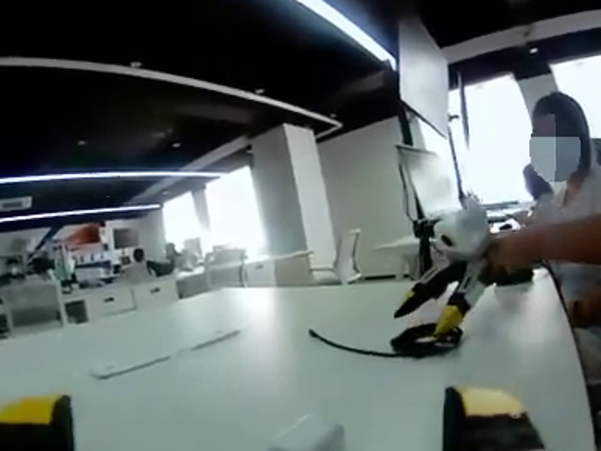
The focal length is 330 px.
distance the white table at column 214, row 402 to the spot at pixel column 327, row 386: 0.13 meters
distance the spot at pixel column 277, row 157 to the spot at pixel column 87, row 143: 2.80 meters
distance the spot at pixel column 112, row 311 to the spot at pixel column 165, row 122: 2.91 meters
